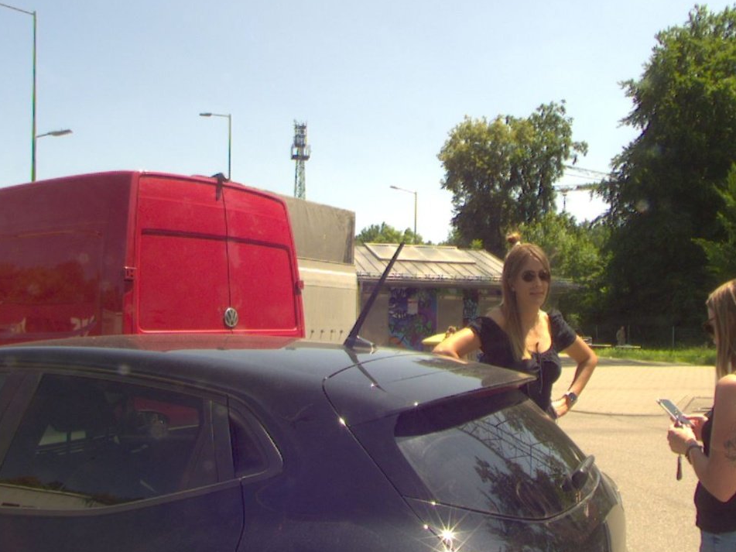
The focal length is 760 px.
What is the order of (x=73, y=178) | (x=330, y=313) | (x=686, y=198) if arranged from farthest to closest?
(x=686, y=198) > (x=330, y=313) > (x=73, y=178)

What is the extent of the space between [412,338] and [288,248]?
77.5 feet

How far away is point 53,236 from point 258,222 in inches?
58.0

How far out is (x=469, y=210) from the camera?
65.0m

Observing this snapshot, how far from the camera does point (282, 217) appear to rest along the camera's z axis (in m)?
6.14

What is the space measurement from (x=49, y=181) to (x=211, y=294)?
1.43 m

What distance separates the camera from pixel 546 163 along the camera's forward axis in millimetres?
64147

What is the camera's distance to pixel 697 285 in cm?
4962

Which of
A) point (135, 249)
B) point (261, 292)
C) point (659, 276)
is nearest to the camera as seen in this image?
point (135, 249)

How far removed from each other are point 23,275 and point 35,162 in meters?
24.1

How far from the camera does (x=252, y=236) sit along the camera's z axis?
19.0ft

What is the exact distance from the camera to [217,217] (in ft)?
18.0

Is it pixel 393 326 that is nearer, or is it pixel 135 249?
pixel 135 249

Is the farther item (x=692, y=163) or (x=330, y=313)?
(x=692, y=163)

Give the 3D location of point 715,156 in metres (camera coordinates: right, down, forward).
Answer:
(22.78, -7.48, 50.78)

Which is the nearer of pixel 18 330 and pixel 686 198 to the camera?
pixel 18 330

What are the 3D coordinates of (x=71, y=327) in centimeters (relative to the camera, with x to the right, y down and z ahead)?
(-200, 34, 509)

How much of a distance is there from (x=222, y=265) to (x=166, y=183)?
0.69 metres

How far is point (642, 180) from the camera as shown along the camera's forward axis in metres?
49.8

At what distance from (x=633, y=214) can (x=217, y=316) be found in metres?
53.6

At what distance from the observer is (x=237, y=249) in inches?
222

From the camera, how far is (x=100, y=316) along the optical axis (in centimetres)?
492

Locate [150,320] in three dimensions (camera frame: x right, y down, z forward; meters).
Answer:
(-1.44, 0.29, 4.98)
